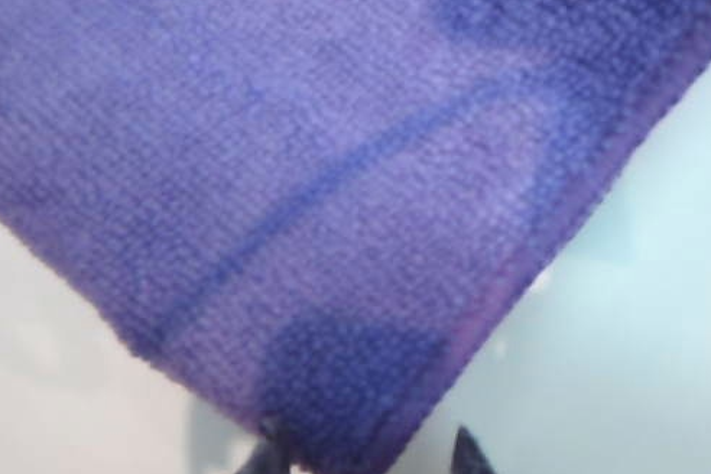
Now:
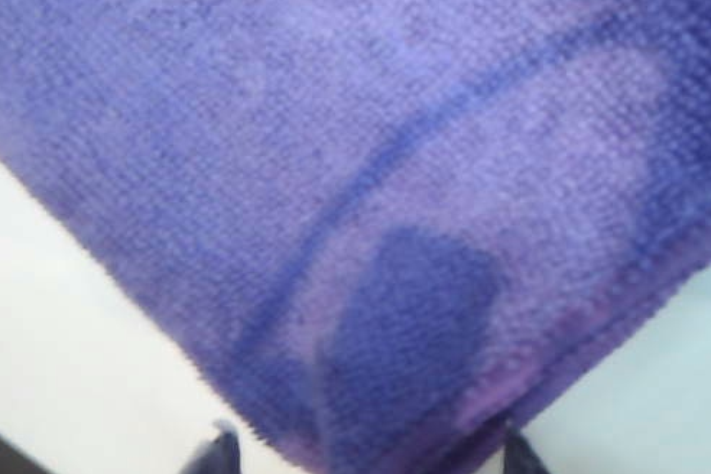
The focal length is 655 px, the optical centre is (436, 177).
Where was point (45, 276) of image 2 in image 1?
out of view
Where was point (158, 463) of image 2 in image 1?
out of view
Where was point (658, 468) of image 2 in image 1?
out of view
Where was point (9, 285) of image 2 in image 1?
out of view
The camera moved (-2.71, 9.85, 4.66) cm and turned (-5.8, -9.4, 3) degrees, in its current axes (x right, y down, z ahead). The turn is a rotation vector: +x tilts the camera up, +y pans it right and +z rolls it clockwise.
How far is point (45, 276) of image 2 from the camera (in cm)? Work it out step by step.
In image 1: out of view, so can't triangulate
Depth ≈ 17.2 cm
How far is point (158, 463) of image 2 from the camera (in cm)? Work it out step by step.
In image 1: out of view, so can't triangulate
Depth ≈ 17.5 cm
